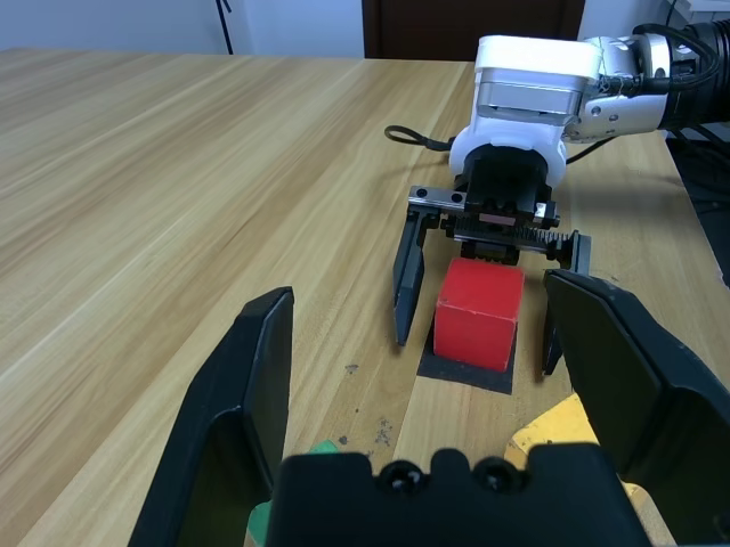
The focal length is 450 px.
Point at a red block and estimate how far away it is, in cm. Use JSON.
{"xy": [477, 307], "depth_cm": 22.2}
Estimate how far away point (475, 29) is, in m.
1.73
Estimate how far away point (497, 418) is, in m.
0.22
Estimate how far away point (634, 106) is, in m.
0.27
